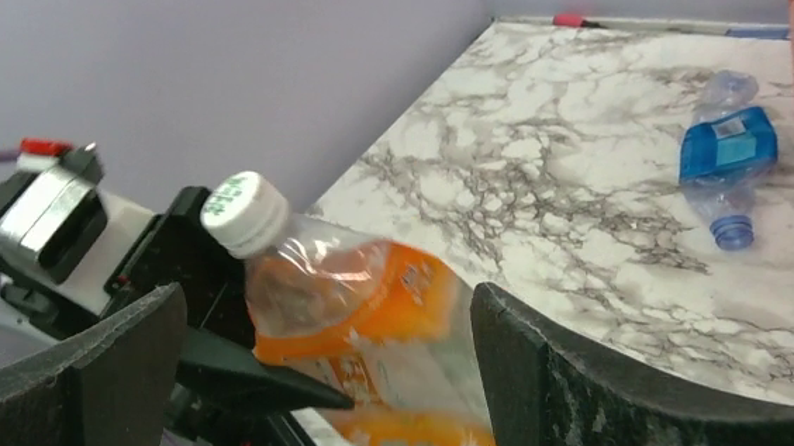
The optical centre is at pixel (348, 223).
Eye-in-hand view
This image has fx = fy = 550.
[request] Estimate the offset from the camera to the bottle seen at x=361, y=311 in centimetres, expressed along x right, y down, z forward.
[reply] (0.5, 3.5, 22.2)
